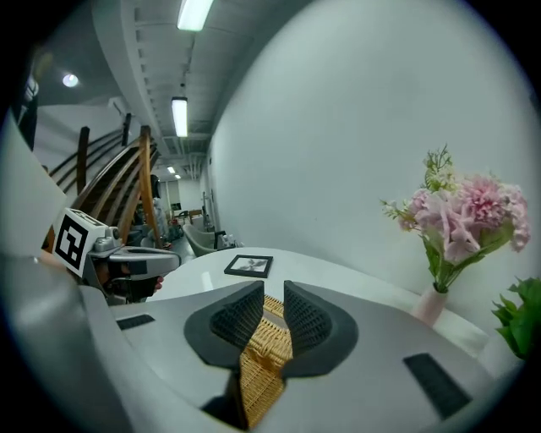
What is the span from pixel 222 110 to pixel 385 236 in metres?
2.383

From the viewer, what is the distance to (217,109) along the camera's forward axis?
1.844 metres

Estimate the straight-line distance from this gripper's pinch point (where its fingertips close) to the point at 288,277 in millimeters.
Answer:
312

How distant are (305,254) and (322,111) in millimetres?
608

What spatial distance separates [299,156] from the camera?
526 millimetres

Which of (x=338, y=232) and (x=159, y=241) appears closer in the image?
(x=338, y=232)

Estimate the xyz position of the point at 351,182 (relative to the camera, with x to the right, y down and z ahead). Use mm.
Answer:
(249, -114, 364)

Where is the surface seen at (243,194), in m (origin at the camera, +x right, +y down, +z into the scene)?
(-0.265, -0.219, 1.148)

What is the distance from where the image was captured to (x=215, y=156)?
7.141 feet

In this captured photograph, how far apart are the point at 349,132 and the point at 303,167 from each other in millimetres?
226

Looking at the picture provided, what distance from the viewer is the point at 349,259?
0.403 metres

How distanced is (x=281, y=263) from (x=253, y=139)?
86.5 cm

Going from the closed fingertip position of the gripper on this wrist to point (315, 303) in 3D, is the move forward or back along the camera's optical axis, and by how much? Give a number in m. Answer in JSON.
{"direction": "back", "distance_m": 0.039}

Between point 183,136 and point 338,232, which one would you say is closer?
point 338,232

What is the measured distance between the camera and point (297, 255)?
1.668ft

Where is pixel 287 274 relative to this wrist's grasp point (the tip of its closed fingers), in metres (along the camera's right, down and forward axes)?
(0.056, 0.133, 0.294)

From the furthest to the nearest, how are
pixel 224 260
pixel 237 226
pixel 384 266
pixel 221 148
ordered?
pixel 221 148
pixel 237 226
pixel 224 260
pixel 384 266

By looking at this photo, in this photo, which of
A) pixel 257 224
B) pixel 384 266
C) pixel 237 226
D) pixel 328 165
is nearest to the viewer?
pixel 384 266

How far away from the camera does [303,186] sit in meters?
0.537

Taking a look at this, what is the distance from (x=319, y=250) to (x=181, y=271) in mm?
564

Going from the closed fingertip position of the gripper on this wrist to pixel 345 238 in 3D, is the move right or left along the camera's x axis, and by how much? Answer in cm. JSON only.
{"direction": "right", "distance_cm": 26.0}

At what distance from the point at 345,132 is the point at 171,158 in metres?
4.683

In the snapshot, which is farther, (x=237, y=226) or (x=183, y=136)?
(x=183, y=136)

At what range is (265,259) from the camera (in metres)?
0.482

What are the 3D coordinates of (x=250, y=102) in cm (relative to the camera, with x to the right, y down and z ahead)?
(-17.8, -93.0, 82.2)

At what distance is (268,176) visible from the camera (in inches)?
29.98

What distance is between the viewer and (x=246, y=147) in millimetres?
973
